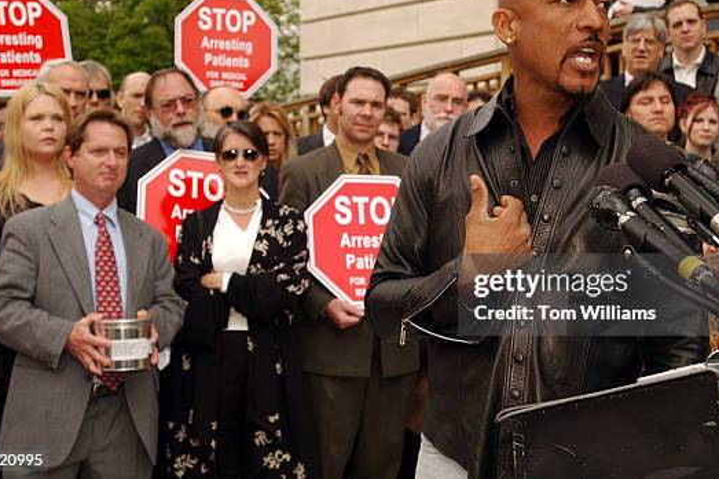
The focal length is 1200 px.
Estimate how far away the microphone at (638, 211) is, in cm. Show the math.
Opposite edges: (612, 164), (690, 254)
Real size parallel to the image plane ≈ 21.4 cm
Size in the image = √((690 - 612)² + (254 - 164)²) = 119 px
Depth = focal length · real size / size in the image = 1200 · 21.4 / 119 = 215.8 cm
